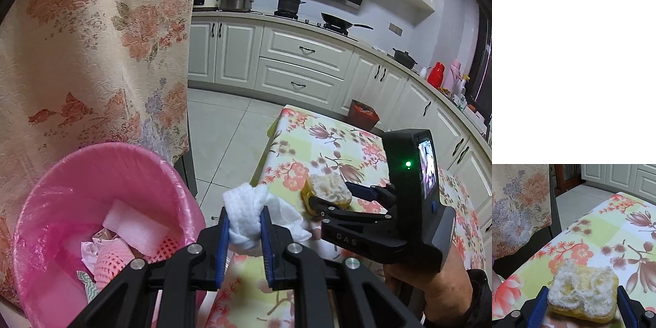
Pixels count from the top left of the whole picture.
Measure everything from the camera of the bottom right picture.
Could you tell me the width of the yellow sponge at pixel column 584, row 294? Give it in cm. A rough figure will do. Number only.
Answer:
6
